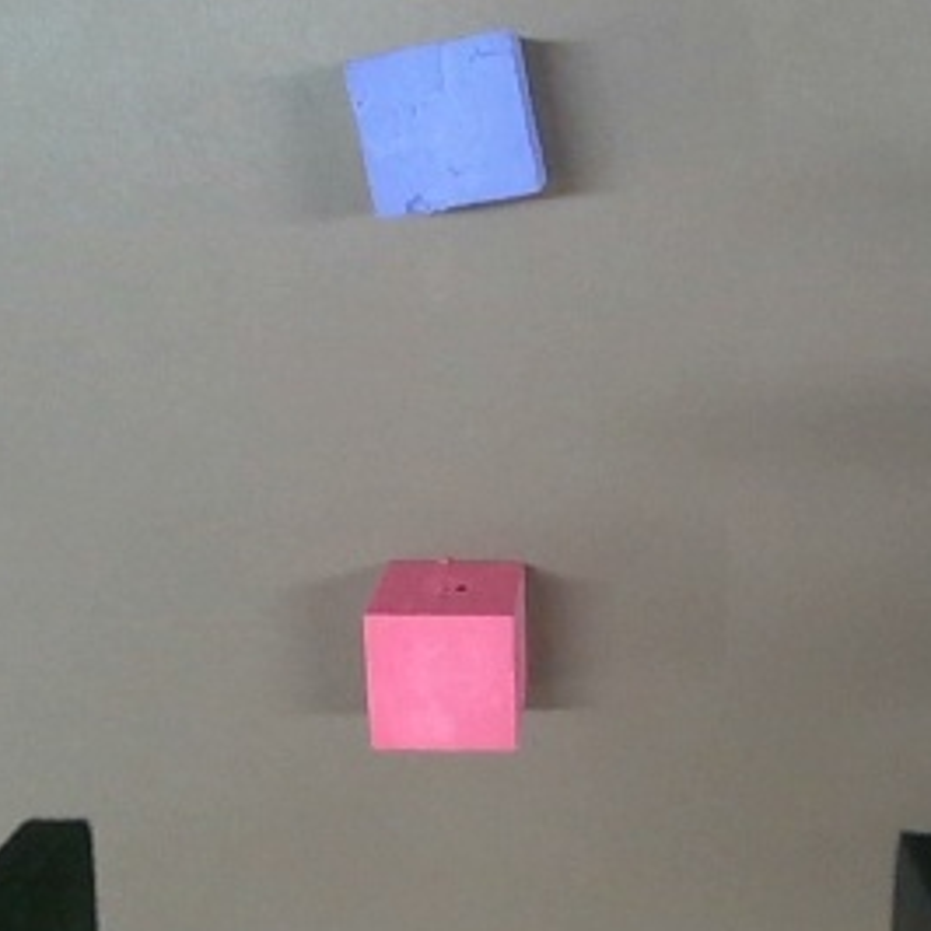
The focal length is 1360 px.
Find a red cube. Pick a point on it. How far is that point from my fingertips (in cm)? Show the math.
Where the fingertips would meet: pixel (496, 909), depth: about 16.4 cm
Red cube: pixel (446, 656), depth: about 54.1 cm
Ahead = object depth - fingertip depth = 54.1 - 16.4 = 37.7 cm
Right of the fingertips: about -4.4 cm
Down from the fingertips: about 4.1 cm
Distance = sqrt(ahead^2 + right^2 + down^2) = sqrt(37.7^2 + (-4.4)^2 + 4.1^2) = 38.2 cm
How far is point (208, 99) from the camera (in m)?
0.551
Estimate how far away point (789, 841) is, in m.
0.619
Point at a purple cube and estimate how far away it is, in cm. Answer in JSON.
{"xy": [446, 124], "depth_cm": 49.4}
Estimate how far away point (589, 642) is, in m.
0.600
